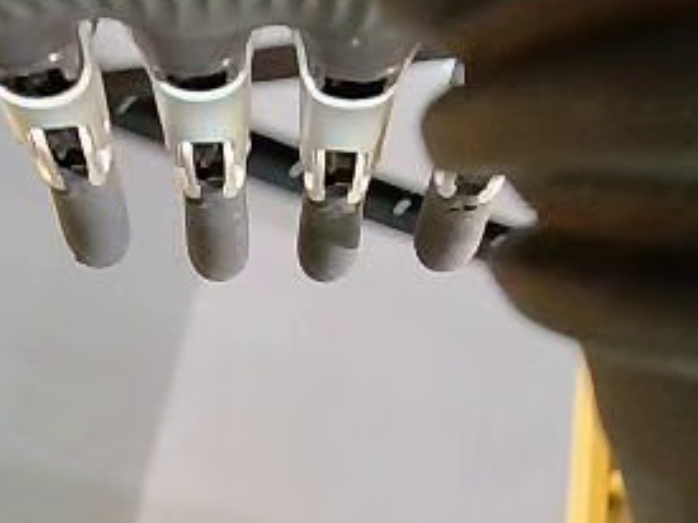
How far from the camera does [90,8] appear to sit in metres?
0.10

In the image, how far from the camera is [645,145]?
0.06 meters

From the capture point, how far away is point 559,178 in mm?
66

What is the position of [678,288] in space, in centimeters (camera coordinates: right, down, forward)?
(2.5, 0.2, 6.0)

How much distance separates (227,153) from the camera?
0.16 m

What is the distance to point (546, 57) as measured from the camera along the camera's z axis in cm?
6.3

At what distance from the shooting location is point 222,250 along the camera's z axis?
189 mm

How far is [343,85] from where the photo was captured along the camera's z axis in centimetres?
13.0

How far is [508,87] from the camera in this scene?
6.6 cm

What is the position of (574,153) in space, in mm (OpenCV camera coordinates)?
(17, -8, 63)

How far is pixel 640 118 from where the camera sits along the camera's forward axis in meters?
0.06

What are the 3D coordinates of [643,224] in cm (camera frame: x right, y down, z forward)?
(2.3, -0.2, 6.2)
